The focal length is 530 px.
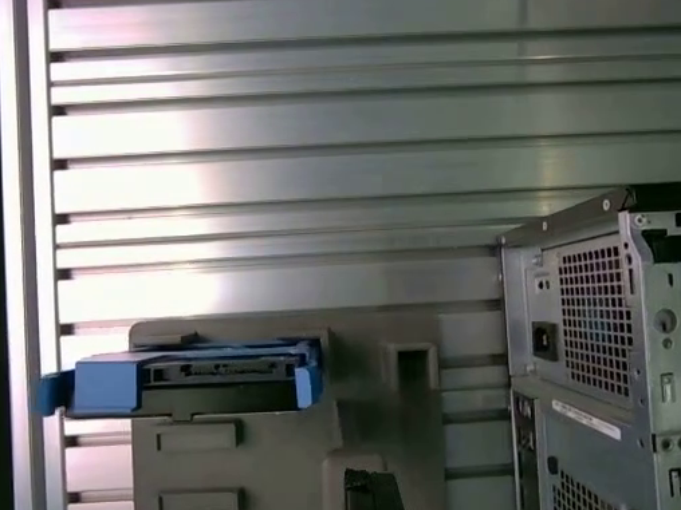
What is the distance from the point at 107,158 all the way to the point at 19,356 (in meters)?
0.156

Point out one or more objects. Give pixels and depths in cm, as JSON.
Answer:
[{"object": "disk", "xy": [225, 371], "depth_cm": 22.3}]

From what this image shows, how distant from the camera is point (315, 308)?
0.380 metres

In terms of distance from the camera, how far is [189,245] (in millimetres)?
383

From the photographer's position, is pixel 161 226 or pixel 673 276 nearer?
pixel 673 276

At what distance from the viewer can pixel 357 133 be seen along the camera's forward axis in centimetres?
39.3

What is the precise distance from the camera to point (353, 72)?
39.7 centimetres

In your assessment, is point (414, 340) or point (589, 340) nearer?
point (589, 340)

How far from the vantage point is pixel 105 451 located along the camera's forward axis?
367mm

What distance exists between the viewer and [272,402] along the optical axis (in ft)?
0.724

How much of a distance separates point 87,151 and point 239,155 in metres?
0.110

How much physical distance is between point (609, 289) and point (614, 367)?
0.127ft

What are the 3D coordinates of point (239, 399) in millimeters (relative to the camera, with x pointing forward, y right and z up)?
(221, -43, -61)

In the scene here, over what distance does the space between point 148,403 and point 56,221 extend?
0.734ft

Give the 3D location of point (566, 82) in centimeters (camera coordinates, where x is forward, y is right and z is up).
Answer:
(40.1, 16.9, 12.9)

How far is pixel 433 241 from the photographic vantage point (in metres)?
0.387

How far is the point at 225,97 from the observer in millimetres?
393
